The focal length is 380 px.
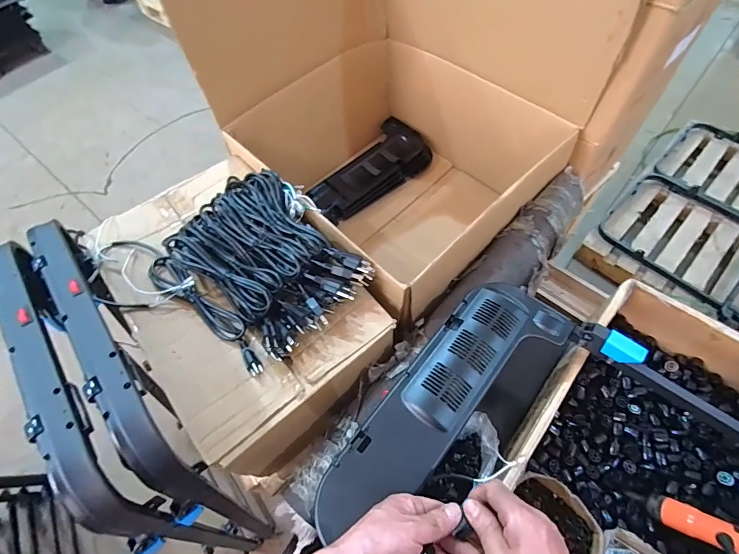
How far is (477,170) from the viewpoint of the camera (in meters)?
1.061

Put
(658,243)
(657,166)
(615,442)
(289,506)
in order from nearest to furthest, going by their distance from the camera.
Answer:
(289,506), (615,442), (658,243), (657,166)

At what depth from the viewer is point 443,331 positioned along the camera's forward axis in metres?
0.623

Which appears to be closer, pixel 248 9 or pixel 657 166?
pixel 248 9

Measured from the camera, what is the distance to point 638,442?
69.6cm

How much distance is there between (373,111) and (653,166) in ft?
5.042

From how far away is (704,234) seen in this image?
1.685 m

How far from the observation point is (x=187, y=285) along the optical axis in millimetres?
667

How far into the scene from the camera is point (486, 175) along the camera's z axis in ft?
3.420

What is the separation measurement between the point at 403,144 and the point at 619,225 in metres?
1.193

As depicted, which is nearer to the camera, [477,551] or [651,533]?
[477,551]

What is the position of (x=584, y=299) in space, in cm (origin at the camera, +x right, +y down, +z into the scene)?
(51.7, 5.4, 92.2)

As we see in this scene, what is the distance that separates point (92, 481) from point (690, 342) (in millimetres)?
968

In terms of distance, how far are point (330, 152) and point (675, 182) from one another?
168.0 cm

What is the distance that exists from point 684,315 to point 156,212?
1.011 m

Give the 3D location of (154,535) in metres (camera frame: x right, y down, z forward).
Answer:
(-0.303, 0.366, 0.542)

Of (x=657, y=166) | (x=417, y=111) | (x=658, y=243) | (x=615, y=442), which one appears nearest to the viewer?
(x=615, y=442)

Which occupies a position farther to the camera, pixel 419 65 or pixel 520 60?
pixel 419 65

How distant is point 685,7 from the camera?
0.597 m

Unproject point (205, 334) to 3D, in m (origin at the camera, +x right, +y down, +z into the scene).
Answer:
(-0.274, 0.097, 0.645)

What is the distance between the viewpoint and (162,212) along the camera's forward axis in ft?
2.541

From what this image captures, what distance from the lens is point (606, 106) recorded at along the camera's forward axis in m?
0.740

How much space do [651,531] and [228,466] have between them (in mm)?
670
